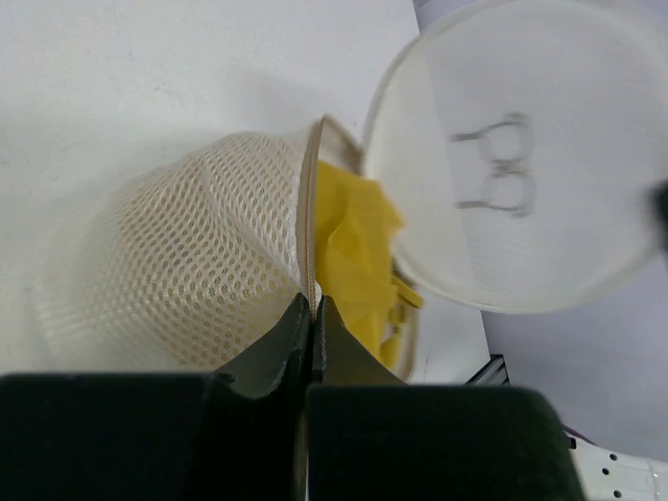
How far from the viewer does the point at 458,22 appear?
0.681ft

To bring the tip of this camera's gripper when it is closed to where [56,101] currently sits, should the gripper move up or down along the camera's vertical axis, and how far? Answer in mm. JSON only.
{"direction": "up", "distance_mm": 117}

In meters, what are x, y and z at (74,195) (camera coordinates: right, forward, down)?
(-0.167, 0.263, -0.037)

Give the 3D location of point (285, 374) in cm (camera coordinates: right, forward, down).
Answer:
(-0.9, 7.7, 2.3)

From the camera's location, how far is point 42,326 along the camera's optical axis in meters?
0.237

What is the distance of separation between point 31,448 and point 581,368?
2.723 ft

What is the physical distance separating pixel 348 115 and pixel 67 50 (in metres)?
0.324

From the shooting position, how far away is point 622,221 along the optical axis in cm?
19.5

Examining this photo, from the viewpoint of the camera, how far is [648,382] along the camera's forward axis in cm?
64.0

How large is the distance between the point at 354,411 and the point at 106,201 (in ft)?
0.969

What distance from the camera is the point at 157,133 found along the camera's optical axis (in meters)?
0.316

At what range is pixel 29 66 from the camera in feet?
0.843

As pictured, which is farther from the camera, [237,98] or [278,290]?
[237,98]

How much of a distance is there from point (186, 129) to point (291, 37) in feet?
0.689

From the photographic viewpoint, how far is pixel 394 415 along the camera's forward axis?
0.102ft

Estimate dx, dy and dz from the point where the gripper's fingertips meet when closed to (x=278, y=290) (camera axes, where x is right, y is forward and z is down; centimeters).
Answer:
(-1.5, 0.5, -0.4)

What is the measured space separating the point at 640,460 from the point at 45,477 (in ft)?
1.885

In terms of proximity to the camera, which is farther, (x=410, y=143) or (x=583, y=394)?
(x=583, y=394)

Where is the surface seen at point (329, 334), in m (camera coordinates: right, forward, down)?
(-0.001, 0.101, 0.020)

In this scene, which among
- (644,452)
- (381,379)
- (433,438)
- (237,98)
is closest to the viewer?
(433,438)

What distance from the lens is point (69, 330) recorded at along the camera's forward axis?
23.6 centimetres

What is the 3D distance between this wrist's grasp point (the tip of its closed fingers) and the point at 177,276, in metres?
0.065

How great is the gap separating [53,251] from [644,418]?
0.828 metres

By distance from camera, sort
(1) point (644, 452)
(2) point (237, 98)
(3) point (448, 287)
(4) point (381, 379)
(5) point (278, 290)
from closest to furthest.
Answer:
(4) point (381, 379) → (5) point (278, 290) → (3) point (448, 287) → (2) point (237, 98) → (1) point (644, 452)

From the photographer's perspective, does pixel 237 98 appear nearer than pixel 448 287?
No

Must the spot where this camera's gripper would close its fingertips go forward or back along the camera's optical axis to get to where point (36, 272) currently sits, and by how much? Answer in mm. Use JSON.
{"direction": "forward", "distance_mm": 90}

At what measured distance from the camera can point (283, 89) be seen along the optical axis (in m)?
0.440
